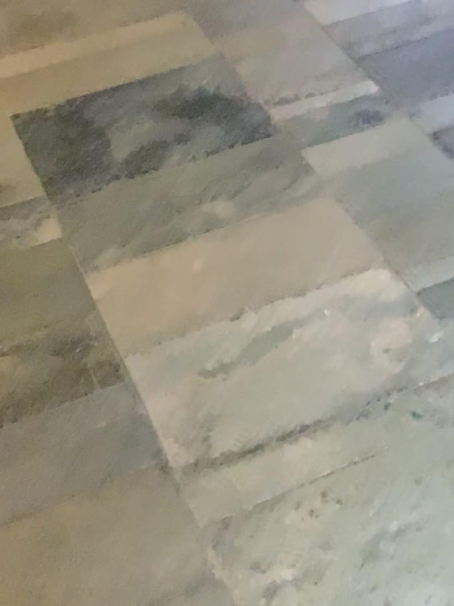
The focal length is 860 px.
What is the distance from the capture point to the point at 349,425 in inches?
62.8

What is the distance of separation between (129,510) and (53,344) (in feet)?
1.24

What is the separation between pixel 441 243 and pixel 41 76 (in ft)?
3.63

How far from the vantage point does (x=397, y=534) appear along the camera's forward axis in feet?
4.84

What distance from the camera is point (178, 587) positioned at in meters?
1.40

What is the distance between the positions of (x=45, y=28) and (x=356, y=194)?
40.6 inches

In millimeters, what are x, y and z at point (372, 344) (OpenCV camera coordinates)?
(282, 79, 1711)

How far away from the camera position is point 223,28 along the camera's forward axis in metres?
2.35

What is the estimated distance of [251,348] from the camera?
1.69 m

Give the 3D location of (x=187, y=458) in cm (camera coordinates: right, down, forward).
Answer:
(-7, 27, 154)

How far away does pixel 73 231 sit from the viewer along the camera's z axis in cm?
186

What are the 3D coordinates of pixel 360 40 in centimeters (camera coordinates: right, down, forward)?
(37, -72, 233)

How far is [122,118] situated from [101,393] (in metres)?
0.79

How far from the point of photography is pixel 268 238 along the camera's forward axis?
1862 millimetres

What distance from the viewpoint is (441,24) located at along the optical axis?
238 centimetres

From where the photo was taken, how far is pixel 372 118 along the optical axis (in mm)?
2133
